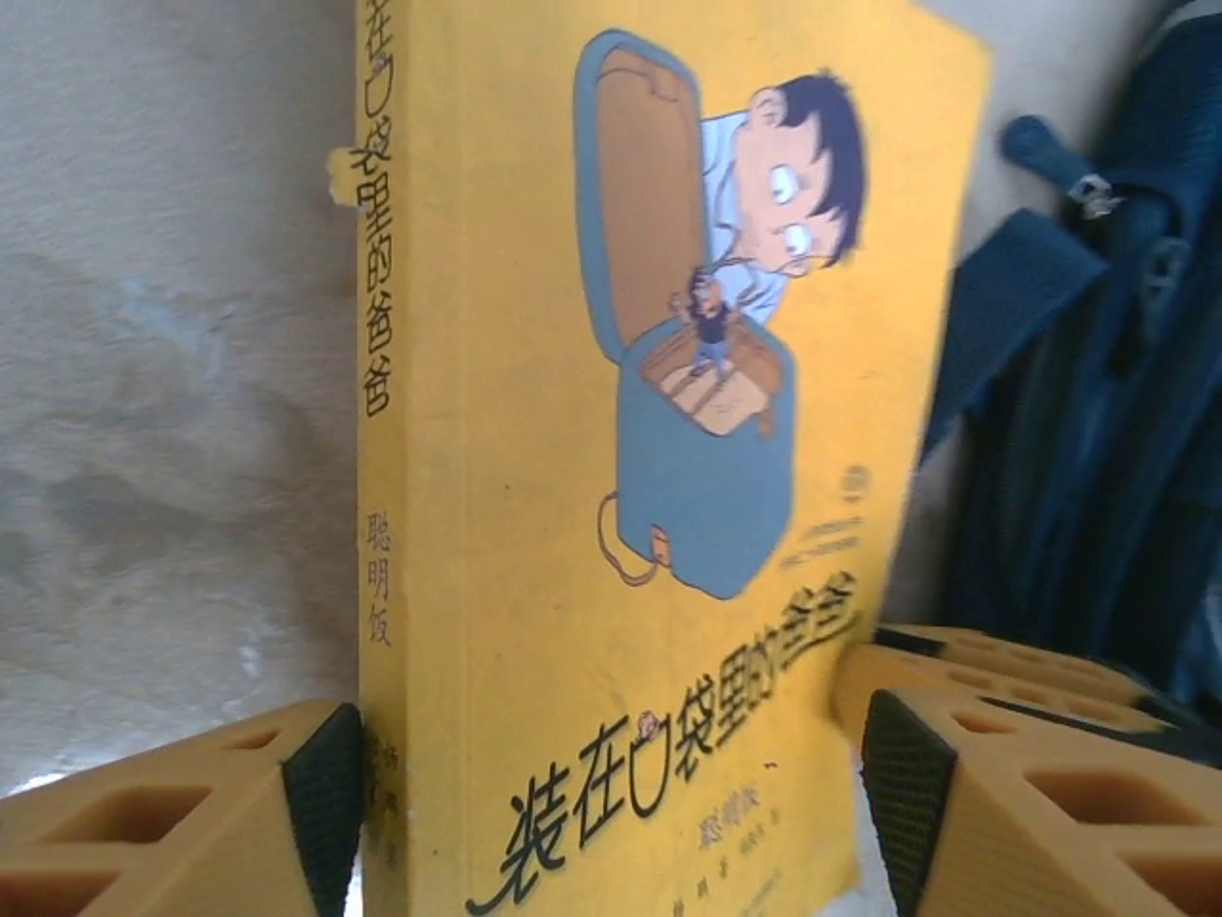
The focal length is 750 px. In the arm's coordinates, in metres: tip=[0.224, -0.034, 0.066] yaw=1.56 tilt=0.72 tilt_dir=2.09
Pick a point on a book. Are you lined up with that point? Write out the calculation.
Book: pixel (659, 228)
Where the gripper would land if lowered vertically: (524, 675)
Gap right in the image ≈ 0.030 m
Gap up in the image ≈ 0.068 m
Image right, in the arm's axes = (cos(yaw), sin(yaw)) = (cos(1.56), sin(1.56)) = (0.011, 1.000)
Image up, in the arm's axes = (-sin(yaw), cos(yaw)) = (-1.000, 0.011)
Move = gap right × image right + gap up × image up = 0.030 × (0.011, 1.000) + 0.068 × (-1.000, 0.011) = (-0.068, 0.031) m
New position = tip + move = (0.224, -0.034) + (-0.068, 0.031) = (0.156, -0.003) m
Length of the move = √((-0.068)² + 0.031²) = 0.075 m
Lined up (within 0.02 m)? 0.075 ≥ 0.02, so no
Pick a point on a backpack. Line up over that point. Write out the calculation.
Backpack: pixel (1079, 373)
Where the gripper would land if lowered vertically: (524, 675)
Gap right in the image ≈ 0.186 m
Gap up in the image ≈ 0.043 m
Image right, in the arm's axes = (cos(yaw), sin(yaw)) = (cos(1.56), sin(1.56)) = (0.011, 1.000)
Image up, in the arm's axes = (-sin(yaw), cos(yaw)) = (-1.000, 0.011)
Move = gap right × image right + gap up × image up = 0.186 × (0.011, 1.000) + 0.043 × (-1.000, 0.011) = (-0.041, 0.186) m
New position = tip + move = (0.224, -0.034) + (-0.041, 0.186) = (0.183, 0.152) m
Length of the move = √((-0.041)² + 0.186²) = 0.190 m
Already lined up (within 0.02 m)? 0.190 ≥ 0.02, so no
